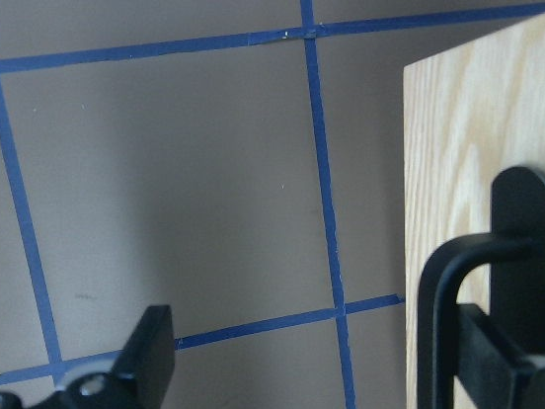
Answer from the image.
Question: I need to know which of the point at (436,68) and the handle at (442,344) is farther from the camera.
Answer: That would be the point at (436,68).

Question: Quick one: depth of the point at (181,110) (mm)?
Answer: 365 mm, roughly.

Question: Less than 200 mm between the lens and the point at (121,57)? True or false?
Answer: False

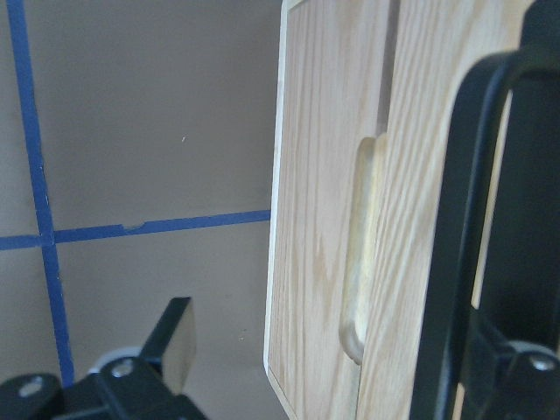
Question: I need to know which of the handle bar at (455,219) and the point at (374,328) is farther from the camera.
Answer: That would be the point at (374,328).

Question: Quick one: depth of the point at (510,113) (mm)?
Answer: 124 mm, roughly.

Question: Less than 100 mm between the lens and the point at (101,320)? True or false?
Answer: False

